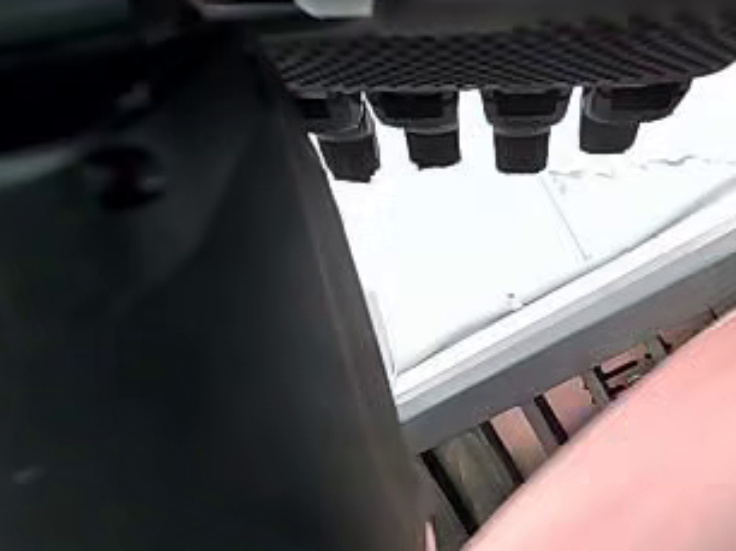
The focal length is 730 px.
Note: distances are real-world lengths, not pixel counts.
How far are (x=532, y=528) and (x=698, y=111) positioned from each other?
10.85 inches

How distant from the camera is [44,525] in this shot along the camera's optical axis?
0.172 feet

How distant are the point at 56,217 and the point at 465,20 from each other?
34 mm

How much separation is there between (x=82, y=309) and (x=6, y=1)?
0.067ft

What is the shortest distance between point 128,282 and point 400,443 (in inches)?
1.33

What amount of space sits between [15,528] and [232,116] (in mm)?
31

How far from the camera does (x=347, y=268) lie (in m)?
0.07

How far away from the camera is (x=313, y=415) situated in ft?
0.19

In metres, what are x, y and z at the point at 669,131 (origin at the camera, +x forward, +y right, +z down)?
(0.394, 0.170, -0.082)

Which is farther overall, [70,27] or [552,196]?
[552,196]

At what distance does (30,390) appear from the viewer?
0.05m

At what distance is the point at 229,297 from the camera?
5.3 cm

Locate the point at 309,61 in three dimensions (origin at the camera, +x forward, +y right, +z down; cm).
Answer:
(7.0, -0.5, -2.0)

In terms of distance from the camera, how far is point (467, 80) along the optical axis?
0.08m

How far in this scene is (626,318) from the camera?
0.25 meters

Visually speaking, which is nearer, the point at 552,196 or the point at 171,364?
the point at 171,364

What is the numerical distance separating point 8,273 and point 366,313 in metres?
0.03

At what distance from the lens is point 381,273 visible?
0.47 metres

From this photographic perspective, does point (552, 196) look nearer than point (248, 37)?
No

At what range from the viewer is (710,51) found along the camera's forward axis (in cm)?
6.8

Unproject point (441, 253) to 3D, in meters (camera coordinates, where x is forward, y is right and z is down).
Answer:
(0.450, 0.045, -0.012)
